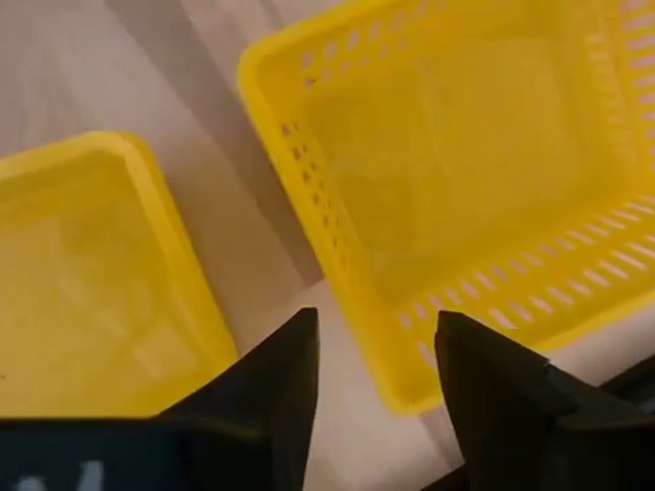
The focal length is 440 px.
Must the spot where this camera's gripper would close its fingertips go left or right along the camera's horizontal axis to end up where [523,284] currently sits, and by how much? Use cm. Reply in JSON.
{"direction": "right", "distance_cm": 6.5}

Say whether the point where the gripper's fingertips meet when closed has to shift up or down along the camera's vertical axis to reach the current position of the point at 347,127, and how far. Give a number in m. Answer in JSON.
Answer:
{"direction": "up", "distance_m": 0.065}

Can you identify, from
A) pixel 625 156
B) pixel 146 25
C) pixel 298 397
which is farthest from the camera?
pixel 625 156

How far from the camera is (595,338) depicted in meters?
0.22

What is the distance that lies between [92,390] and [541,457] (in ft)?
0.57

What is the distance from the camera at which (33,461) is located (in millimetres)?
36

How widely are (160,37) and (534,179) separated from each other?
158 millimetres

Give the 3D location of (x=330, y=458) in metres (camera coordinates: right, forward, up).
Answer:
(0.002, 0.203, -0.099)

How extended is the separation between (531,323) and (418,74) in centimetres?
10.4

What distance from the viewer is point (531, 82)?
0.588ft

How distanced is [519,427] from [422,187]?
4.98 inches

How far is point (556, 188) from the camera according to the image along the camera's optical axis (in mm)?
189

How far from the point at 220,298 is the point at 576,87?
0.17 m

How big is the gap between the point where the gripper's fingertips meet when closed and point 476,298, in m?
0.08

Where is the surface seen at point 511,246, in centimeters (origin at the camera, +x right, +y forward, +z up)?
(8.1, 19.1, 0.0)

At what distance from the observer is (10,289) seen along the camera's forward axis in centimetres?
16.7

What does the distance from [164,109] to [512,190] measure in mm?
144

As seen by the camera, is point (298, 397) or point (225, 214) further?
point (225, 214)

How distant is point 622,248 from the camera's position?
0.17m

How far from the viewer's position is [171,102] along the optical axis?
16.5 cm

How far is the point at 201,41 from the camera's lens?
0.534 ft

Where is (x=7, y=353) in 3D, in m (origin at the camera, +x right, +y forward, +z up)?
(-0.122, 0.171, -0.042)

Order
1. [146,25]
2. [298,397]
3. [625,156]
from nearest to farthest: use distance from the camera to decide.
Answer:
[298,397] → [146,25] → [625,156]

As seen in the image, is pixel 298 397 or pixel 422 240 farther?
pixel 422 240

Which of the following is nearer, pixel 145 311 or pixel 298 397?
pixel 298 397

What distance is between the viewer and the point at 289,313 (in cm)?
18.7

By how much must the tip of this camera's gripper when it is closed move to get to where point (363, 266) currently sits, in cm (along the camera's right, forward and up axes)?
(0.1, 7.2, 1.1)
